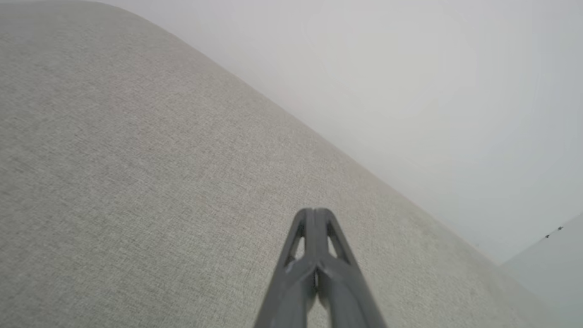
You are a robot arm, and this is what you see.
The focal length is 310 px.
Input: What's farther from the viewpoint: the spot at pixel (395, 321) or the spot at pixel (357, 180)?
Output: The spot at pixel (357, 180)
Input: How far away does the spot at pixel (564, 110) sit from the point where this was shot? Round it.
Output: 58 centimeters
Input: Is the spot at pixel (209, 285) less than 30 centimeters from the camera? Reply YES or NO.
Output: YES
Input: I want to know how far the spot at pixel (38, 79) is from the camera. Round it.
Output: 26 centimeters
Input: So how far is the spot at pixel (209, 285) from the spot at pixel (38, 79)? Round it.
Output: 22 centimeters
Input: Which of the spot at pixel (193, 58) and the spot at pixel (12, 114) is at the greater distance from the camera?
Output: The spot at pixel (193, 58)
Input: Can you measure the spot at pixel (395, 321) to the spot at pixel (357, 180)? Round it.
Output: 20 centimeters
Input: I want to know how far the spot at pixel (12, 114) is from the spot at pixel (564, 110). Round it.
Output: 83 centimeters
